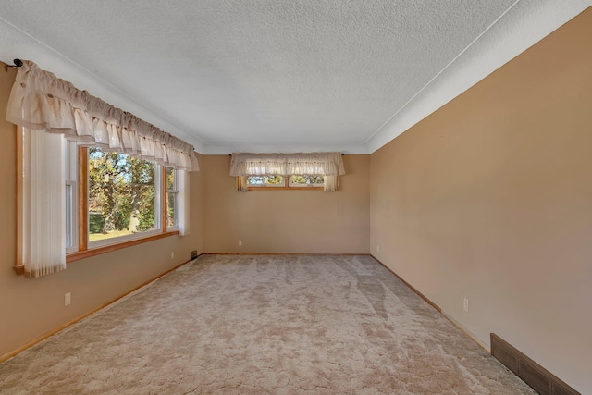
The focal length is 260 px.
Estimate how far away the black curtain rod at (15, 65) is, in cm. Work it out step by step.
Endpoints: (4, 66), (22, 61)
Physical size ≈ 13.8 cm
Size in pixels = √((22 - 4)² + (66 - 61)²) = 19 px
Distance from the camera = focal length × physical size / size in pixels = 260 × 13.8 / 19 = 188.8 cm
